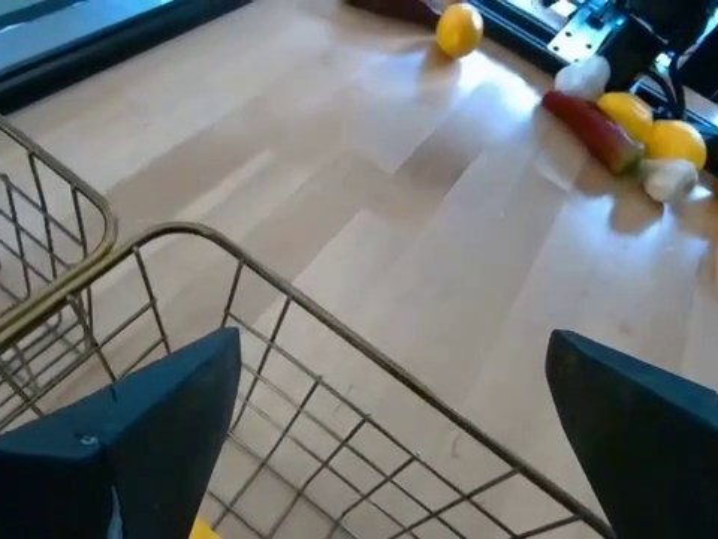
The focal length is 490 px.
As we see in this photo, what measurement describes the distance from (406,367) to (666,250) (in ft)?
1.030

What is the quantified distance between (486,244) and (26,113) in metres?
0.370

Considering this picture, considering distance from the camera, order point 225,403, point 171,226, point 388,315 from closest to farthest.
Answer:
point 225,403 < point 171,226 < point 388,315

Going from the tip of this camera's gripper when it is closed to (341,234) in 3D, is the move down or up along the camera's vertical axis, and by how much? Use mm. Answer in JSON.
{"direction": "up", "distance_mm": 47}

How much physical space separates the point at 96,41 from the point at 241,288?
25.0cm

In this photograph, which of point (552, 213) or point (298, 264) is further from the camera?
point (552, 213)

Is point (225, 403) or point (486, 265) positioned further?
point (486, 265)

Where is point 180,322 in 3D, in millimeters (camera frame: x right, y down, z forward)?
(-111, 33, 296)

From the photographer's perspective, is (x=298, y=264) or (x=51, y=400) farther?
(x=298, y=264)

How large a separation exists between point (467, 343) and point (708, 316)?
0.249 m

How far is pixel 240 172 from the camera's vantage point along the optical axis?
1.235 ft

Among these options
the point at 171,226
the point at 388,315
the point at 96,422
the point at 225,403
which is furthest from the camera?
the point at 388,315

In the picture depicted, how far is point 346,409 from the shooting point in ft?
0.972

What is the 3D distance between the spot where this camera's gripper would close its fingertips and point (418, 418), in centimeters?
21.2

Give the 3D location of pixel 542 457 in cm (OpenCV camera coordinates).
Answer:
(11.9, 12.2, 31.5)

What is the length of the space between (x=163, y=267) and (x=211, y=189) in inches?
3.00

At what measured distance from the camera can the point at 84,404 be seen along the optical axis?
2.78 inches

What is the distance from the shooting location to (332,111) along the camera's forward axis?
447mm

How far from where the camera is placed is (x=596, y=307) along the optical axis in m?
0.403

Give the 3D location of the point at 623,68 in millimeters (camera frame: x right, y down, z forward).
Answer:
(299, -229, 556)

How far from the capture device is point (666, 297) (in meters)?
0.434

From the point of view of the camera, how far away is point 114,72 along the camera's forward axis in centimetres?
39.6

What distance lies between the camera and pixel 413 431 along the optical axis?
0.301 m

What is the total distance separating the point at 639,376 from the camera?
8.2 centimetres

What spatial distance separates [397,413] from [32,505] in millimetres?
270

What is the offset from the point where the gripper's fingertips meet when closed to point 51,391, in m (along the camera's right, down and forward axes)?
(-0.173, 0.046, 0.144)

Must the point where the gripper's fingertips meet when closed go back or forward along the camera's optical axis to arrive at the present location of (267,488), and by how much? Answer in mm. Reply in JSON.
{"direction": "forward", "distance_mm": 149}
